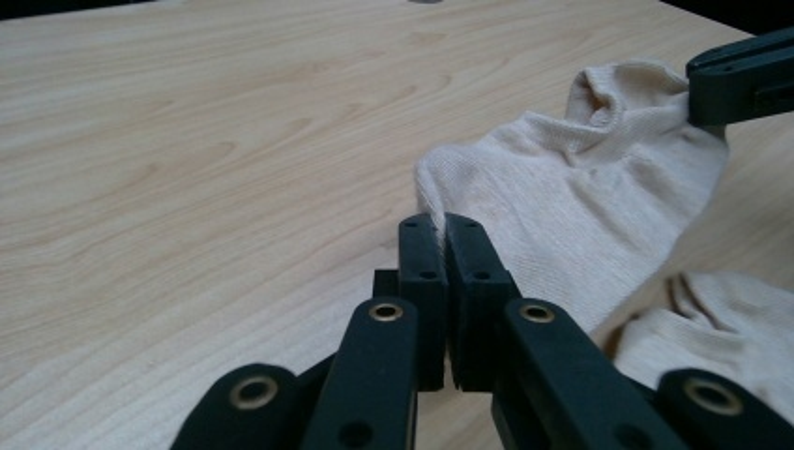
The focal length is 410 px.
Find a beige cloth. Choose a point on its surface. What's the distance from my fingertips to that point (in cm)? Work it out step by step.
Where the fingertips would meet: pixel (431, 252), depth ≈ 11.4 cm
Beige cloth: pixel (585, 186), depth ≈ 15.9 cm
Ahead = object depth - fingertip depth = 15.9 - 11.4 = 4.5 cm
Right of the fingertips ≈ 6.4 cm
Down from the fingertips ≈ -2.3 cm
Straight-line distance = sqrt(ahead^2 + right^2 + down^2) = sqrt(4.5^2 + 6.4^2 + (-2.3)^2) = 8.2 cm
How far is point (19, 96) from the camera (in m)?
0.25
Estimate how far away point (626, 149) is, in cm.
16.8
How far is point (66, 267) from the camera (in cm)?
17.5
